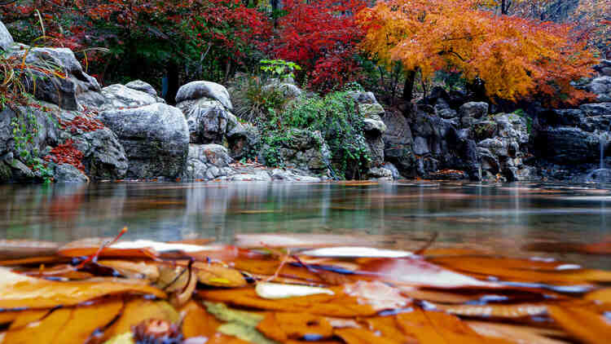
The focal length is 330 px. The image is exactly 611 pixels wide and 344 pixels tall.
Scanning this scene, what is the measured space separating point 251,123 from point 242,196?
17.5ft

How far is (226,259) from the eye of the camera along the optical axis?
448 millimetres

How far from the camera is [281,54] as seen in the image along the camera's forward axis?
928cm

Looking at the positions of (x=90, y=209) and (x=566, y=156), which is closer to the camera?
(x=90, y=209)

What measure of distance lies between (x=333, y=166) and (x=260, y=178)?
6.79ft

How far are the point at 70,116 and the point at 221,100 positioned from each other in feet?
9.66

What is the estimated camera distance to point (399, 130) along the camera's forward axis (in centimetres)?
980

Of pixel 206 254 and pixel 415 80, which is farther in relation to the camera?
pixel 415 80

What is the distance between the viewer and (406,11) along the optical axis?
9031 mm

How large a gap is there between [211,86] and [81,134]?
3.17m

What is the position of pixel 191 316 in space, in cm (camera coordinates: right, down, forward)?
(-10, 13, 29)

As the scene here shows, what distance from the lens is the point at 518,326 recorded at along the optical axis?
267 mm

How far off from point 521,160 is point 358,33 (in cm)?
854

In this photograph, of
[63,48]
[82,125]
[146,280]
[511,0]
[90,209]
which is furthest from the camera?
[511,0]

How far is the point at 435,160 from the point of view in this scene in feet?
34.1

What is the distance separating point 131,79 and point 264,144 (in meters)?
5.20

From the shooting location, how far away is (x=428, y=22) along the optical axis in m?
8.55

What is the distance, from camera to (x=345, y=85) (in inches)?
333

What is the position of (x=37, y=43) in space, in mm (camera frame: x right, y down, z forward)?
(-4591, -2195, 5617)

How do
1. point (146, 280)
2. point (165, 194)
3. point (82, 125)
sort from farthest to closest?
point (82, 125), point (165, 194), point (146, 280)

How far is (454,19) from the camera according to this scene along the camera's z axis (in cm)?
819

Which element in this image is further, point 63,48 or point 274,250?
point 63,48

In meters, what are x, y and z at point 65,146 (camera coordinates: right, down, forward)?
(-2.77, -0.30, 3.79)
